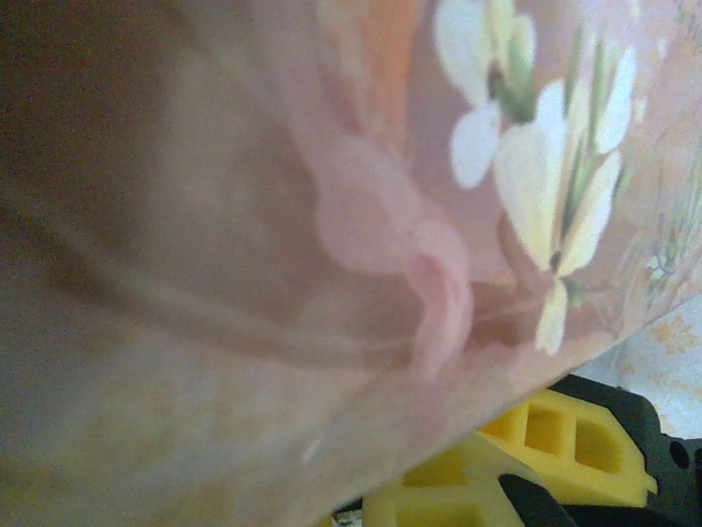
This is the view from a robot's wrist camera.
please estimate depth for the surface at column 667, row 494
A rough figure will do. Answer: 9 cm.
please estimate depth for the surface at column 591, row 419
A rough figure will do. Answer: 10 cm.
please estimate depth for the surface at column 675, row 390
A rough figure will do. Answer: 58 cm.
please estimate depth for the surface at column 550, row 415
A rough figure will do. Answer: 10 cm.
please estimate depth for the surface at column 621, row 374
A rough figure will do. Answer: 63 cm.
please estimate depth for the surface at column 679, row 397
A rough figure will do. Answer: 58 cm.
